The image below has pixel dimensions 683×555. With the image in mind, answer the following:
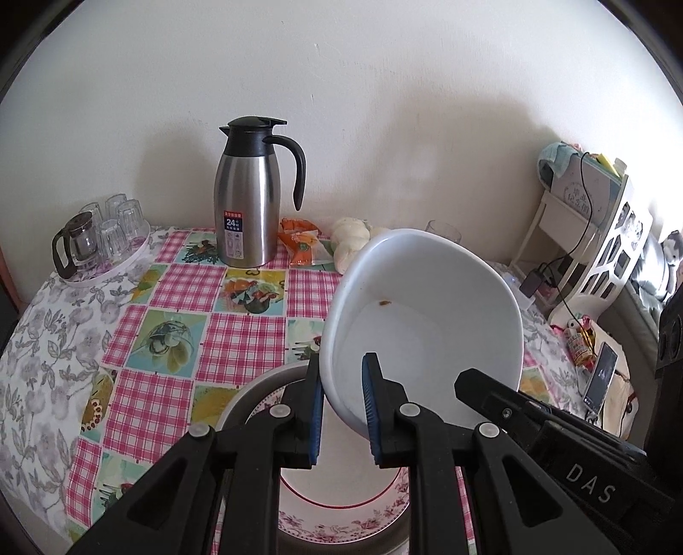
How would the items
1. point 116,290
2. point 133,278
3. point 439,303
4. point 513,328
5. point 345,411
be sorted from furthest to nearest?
point 133,278 > point 116,290 > point 439,303 > point 513,328 > point 345,411

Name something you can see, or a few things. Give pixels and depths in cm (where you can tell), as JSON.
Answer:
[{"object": "large white ceramic bowl", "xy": [427, 316], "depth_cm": 16.9}, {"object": "thin red ring", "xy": [341, 507]}, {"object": "orange snack packet", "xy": [301, 241], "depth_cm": 50.2}]

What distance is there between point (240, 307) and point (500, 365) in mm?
380

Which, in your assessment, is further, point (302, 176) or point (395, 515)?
point (302, 176)

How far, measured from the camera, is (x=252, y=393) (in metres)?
0.247

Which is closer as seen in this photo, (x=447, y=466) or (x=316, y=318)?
(x=447, y=466)

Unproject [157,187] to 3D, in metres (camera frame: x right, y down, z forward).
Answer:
(-0.453, -0.264, 0.493)

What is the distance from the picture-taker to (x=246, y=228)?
0.431 meters

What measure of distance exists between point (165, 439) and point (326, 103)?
0.636 meters

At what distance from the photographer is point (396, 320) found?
0.556 feet

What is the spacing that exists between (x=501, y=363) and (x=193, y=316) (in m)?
0.409

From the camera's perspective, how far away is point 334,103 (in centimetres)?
44.3

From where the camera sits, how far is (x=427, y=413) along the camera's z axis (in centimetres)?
7.5

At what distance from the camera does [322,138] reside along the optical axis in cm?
49.5

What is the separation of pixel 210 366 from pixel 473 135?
0.729 meters

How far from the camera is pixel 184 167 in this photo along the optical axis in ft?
1.573

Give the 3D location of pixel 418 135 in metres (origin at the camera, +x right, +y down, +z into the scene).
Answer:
(0.179, -0.363, 0.503)

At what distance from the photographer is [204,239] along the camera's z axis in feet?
1.731
